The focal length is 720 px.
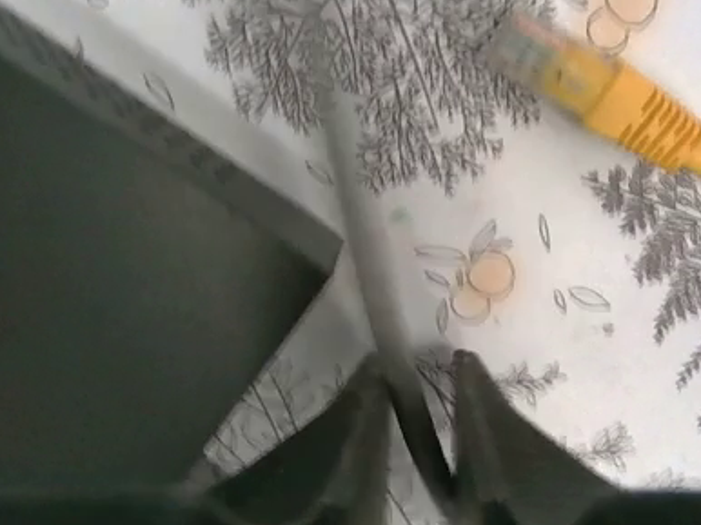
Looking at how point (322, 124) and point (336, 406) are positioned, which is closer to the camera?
point (336, 406)

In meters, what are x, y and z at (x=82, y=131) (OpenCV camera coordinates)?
(-0.041, -0.020, 0.117)

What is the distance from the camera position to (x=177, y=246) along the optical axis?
12.1 centimetres

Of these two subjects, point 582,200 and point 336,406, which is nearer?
point 336,406

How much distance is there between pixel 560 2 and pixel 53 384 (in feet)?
0.374

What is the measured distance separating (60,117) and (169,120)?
26 mm

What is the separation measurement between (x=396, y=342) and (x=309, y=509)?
0.271 feet

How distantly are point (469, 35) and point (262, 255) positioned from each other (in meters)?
0.056

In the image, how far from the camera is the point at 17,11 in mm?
136

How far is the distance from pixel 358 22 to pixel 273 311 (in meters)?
0.055

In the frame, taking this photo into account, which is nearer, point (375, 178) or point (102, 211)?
point (102, 211)

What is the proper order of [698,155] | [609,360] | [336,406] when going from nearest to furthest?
[336,406] < [698,155] < [609,360]

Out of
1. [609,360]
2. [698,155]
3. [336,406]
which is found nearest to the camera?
[336,406]

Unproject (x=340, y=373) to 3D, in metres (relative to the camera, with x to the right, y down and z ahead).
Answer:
(-0.002, 0.024, 0.155)

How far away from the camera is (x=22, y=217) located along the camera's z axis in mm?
121

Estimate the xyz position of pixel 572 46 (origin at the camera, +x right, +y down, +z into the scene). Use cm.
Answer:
(4.1, -4.0, 12.8)

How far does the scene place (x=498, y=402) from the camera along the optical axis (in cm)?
11.0

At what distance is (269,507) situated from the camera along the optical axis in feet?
0.237

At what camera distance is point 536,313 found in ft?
0.487

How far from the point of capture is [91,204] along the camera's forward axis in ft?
0.394

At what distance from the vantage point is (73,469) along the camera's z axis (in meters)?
0.135

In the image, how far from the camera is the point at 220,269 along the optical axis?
122 millimetres
